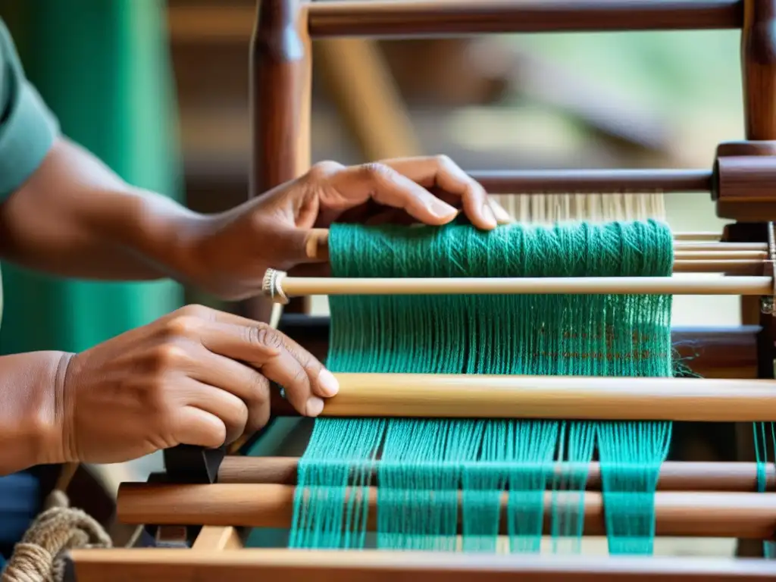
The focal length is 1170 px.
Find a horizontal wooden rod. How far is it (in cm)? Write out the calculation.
Pixel: (517, 286)
Edge pixels: (268, 286), (769, 286)
Size in the image = 769 - 268 = 501 px
Physical size ≈ 27.5 cm
Distance from the camera = focal length * physical size / size in the image = 1170 * 27.5 / 501 = 64.2 cm
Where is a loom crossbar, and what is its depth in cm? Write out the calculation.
Pixel: (594, 182)
Edge pixels: (478, 182), (711, 182)
Size in the image = 711 - 478 = 233 px
Physical size ≈ 15.8 cm
Distance from the camera = focal length * physical size / size in the image = 1170 * 15.8 / 233 = 79.3 cm
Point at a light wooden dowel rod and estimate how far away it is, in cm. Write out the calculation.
Pixel: (720, 267)
Edge pixels: (674, 266), (764, 267)
Size in the image = sqrt((764 - 674)^2 + (267 - 266)^2) = 90 px
Physical size ≈ 5.1 cm
Distance from the camera = focal length * physical size / size in the image = 1170 * 5.1 / 90 = 66.3 cm
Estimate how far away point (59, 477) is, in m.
0.746
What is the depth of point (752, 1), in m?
0.745
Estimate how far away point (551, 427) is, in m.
0.639
